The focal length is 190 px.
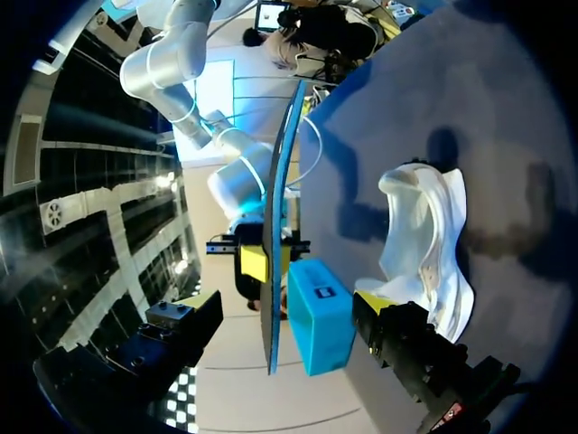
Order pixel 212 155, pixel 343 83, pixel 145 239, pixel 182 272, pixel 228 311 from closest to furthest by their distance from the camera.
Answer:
pixel 343 83 → pixel 212 155 → pixel 228 311 → pixel 145 239 → pixel 182 272

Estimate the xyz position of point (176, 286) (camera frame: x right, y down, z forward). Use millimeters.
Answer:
(-4114, 2396, 5951)

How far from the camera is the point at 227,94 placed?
1.450 meters

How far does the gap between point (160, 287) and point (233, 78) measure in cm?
632.0

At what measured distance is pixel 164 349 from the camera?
1.97 inches

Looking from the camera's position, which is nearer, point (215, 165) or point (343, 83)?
point (343, 83)

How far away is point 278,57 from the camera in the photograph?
4.471 ft

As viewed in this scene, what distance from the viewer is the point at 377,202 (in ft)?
1.281

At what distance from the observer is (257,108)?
1847 mm

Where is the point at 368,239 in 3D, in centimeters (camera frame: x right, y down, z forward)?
(19.7, 4.3, 43.2)

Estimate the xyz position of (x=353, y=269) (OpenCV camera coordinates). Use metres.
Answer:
(0.187, 0.137, 0.509)

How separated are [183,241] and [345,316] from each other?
7.530m

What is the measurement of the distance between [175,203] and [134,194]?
2.206 meters

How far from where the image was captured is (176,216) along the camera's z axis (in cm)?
641.7

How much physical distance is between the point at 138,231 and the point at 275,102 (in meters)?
5.202

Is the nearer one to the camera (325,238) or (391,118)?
(391,118)

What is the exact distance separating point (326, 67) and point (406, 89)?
6.254ft

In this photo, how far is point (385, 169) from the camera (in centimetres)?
35.1

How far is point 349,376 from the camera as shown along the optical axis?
0.482 meters

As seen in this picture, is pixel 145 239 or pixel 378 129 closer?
pixel 378 129

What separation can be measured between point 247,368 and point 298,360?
0.598 metres

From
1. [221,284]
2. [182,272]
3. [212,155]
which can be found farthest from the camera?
[182,272]

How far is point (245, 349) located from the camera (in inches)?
73.75
